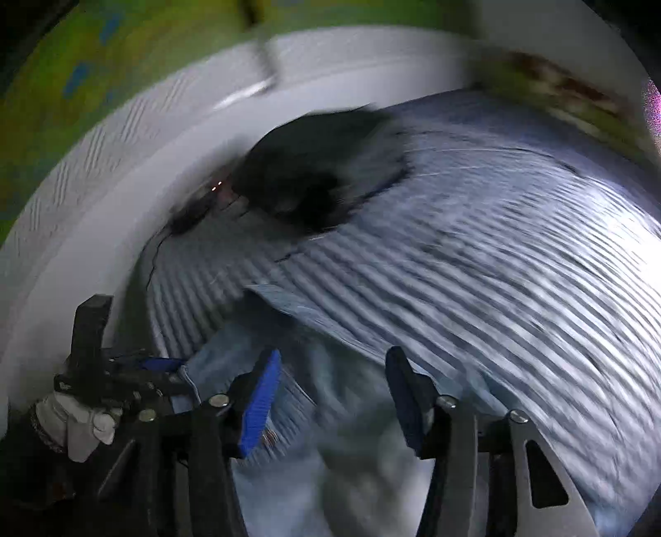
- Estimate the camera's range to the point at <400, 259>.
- 13.6 inches.
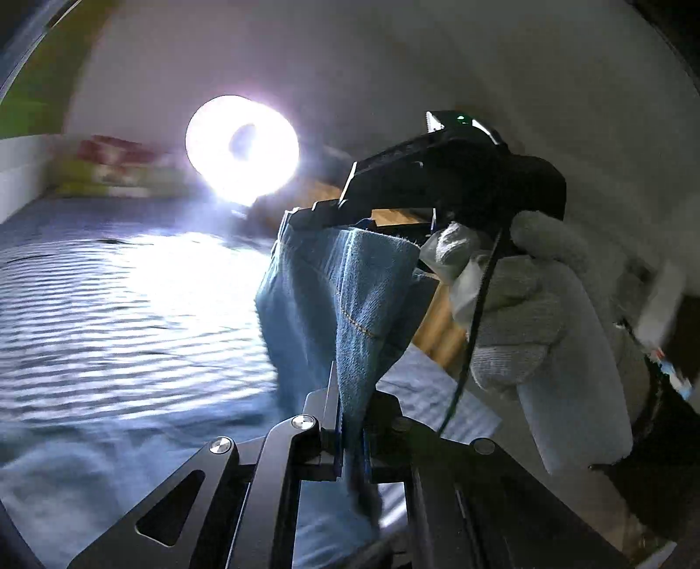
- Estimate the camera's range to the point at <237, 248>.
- 33.3 inches.
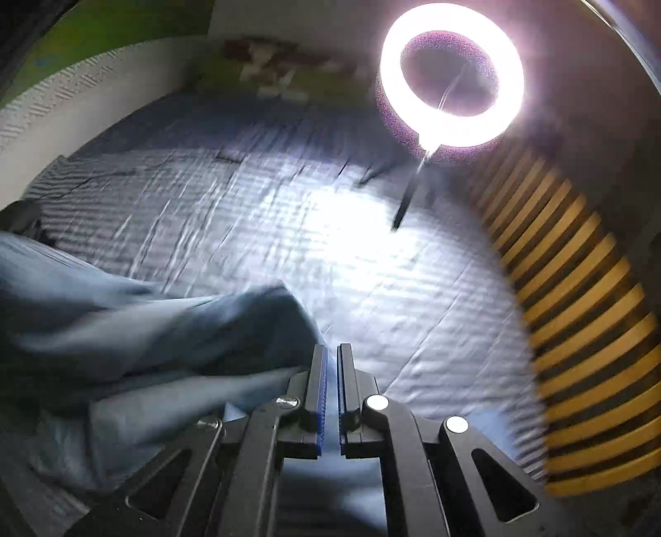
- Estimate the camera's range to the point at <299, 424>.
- 2.7 inches.
